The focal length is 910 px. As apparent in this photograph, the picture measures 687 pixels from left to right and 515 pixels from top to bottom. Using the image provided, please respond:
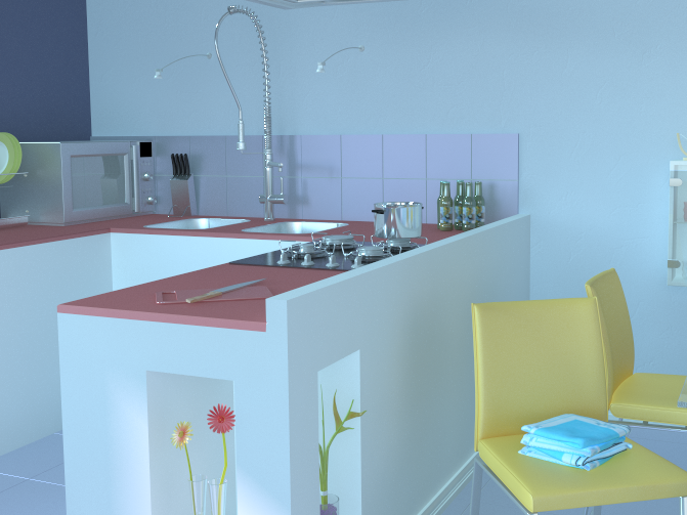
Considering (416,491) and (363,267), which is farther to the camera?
(416,491)

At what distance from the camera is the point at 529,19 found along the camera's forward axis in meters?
3.49

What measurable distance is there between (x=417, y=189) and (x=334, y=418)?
1720 mm

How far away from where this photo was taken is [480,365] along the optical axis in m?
2.27

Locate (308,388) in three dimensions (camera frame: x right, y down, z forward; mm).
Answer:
(-73, 278, 1944)

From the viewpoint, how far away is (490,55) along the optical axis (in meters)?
3.58

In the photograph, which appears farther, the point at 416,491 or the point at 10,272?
the point at 10,272

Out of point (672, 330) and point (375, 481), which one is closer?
point (375, 481)

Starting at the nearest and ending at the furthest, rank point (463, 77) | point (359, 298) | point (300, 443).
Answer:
point (300, 443)
point (359, 298)
point (463, 77)

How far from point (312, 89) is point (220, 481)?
7.47 feet

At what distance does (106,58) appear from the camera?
173 inches

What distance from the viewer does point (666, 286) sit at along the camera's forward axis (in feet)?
11.2

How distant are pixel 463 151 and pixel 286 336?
78.8 inches

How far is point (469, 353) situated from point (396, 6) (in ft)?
5.15

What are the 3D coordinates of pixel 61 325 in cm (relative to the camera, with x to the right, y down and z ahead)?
(-64, 15, 211)

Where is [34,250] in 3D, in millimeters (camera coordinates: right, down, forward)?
(-1136, -28, 3393)

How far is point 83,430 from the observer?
2.12 m

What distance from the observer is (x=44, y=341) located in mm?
3467

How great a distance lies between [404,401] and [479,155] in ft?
4.86

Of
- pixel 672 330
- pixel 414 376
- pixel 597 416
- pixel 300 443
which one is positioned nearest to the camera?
pixel 300 443

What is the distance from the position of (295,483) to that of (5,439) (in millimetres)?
1804

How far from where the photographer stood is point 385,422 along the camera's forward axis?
233 centimetres

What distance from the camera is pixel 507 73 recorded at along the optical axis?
3557mm
